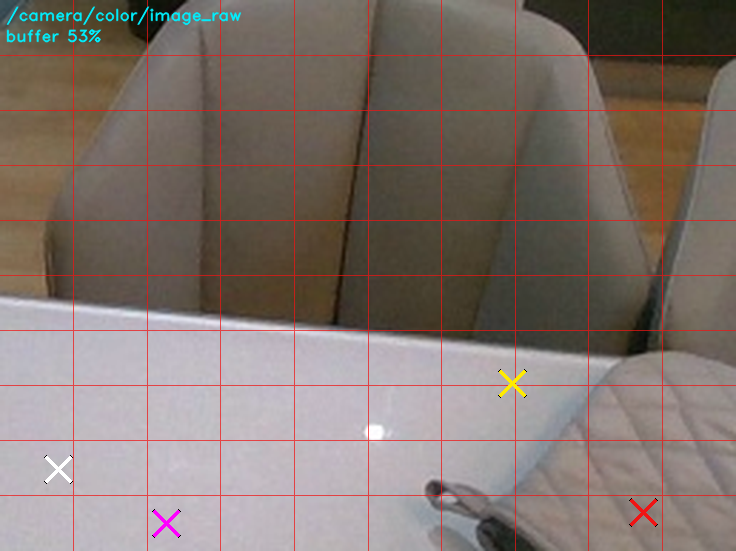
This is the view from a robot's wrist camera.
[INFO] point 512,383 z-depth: 76 cm
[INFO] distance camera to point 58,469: 63 cm
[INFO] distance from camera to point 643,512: 61 cm
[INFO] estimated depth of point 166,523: 60 cm
